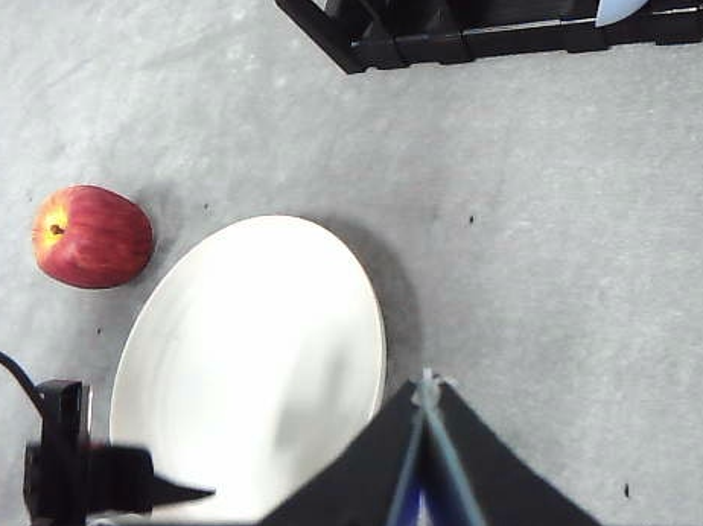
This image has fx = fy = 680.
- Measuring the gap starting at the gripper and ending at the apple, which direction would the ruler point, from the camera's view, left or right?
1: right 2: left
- 2
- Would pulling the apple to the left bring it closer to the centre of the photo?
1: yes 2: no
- 2
